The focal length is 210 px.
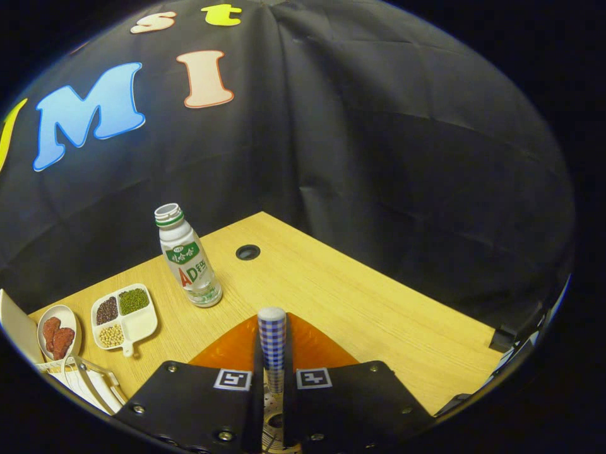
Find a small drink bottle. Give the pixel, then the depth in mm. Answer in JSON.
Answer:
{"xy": [186, 258], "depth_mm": 221}

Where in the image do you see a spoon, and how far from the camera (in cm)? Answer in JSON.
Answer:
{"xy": [272, 338], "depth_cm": 8.4}

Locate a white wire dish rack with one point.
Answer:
(86, 378)

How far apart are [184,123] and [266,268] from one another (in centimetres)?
52.5

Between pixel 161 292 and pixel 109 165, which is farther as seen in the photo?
pixel 109 165

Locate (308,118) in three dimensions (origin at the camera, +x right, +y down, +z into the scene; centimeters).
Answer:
(3.5, -45.9, 66.4)

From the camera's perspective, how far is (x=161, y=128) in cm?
41.4

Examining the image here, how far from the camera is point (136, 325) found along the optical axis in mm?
208

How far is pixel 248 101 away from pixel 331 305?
735 mm

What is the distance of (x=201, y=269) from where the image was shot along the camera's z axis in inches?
9.58

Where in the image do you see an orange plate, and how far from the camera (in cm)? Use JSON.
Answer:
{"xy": [309, 347], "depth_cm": 9.1}

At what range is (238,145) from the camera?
61.4cm

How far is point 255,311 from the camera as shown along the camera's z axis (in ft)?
0.924

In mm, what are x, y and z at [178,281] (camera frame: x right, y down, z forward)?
(-171, 87, 241)

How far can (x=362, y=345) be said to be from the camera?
0.730 ft

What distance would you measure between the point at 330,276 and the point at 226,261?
0.675 feet

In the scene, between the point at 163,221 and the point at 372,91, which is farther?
the point at 372,91

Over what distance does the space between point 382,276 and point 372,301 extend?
6.5cm

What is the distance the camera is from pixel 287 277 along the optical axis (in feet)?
1.151

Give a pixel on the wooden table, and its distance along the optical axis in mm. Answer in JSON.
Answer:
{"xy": [373, 302], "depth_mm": 290}

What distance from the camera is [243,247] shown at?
1.395 ft
